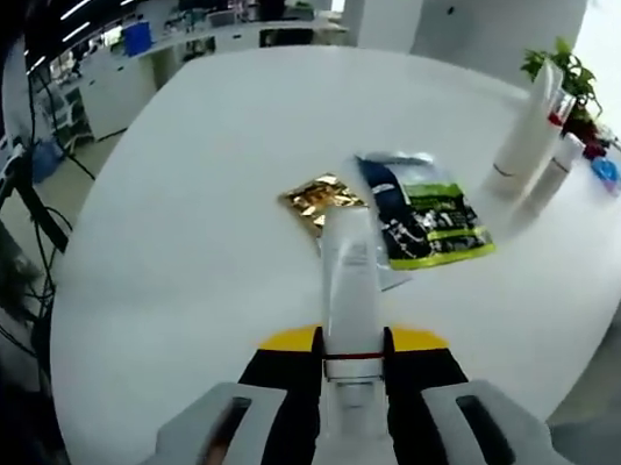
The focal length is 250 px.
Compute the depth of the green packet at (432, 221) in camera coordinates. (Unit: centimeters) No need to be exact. 22 centimeters
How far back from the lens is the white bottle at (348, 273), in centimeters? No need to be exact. 12 centimeters
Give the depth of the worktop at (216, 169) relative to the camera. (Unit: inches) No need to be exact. 10 inches
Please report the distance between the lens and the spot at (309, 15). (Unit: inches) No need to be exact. 91 inches
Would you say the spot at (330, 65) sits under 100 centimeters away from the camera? yep
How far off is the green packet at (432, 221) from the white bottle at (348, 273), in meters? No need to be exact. 0.14 meters
